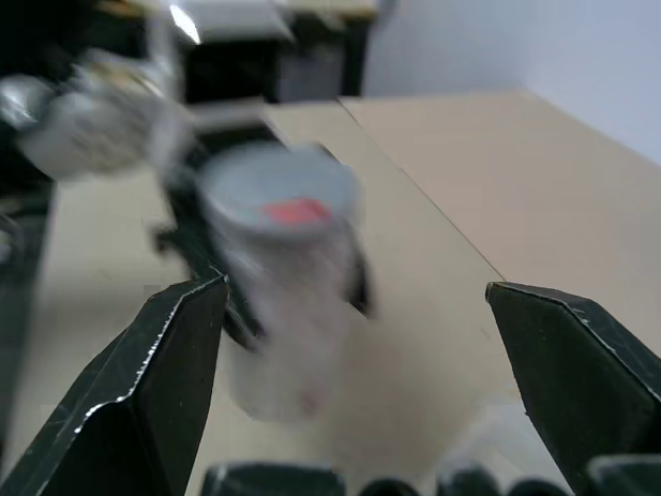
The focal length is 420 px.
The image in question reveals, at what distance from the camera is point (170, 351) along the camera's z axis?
2.62 inches

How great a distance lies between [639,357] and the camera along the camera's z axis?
6.4 centimetres

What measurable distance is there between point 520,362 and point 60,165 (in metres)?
0.269

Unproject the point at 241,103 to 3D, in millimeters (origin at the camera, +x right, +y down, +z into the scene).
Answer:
(-39, -63, 187)

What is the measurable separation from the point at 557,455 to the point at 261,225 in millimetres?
88

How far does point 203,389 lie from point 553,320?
0.067m

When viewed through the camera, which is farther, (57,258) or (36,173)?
(57,258)

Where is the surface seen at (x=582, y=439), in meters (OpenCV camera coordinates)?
(0.041, 0.032, 0.070)

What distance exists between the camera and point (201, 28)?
0.497 ft

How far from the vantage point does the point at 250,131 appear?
19.2 centimetres

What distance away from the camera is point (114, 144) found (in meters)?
0.250

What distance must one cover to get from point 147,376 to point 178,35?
0.443ft

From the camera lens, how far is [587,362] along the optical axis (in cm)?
6.9

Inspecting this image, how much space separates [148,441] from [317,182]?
96 millimetres

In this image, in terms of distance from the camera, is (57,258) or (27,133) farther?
(57,258)

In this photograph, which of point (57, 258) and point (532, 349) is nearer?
point (532, 349)

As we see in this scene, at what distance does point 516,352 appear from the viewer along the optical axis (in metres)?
0.091

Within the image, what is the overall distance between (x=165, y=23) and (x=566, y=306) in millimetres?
156

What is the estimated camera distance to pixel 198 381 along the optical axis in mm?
80

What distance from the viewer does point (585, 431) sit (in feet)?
0.228

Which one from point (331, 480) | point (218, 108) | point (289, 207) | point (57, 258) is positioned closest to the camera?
point (331, 480)

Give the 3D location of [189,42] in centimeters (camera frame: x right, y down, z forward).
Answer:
(-5.1, -7.4, 15.3)

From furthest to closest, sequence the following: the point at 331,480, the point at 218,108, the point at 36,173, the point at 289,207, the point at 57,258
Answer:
the point at 57,258
the point at 36,173
the point at 218,108
the point at 289,207
the point at 331,480
